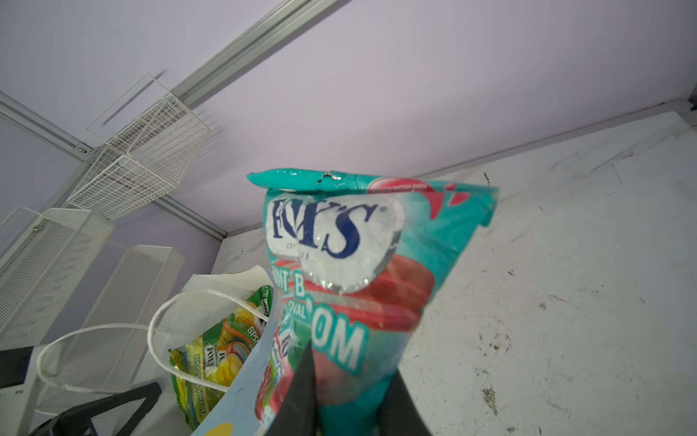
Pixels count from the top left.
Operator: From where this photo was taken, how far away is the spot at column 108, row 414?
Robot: Looks like 27.7 cm.
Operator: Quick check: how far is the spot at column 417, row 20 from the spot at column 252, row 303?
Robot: It comes to 45.9 cm.
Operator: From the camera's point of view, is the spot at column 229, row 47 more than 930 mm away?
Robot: no
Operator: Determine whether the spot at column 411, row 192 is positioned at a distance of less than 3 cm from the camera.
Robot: no
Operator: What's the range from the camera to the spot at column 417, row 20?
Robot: The depth is 35.5 cm.
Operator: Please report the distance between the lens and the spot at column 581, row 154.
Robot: Estimated at 42.6 cm.
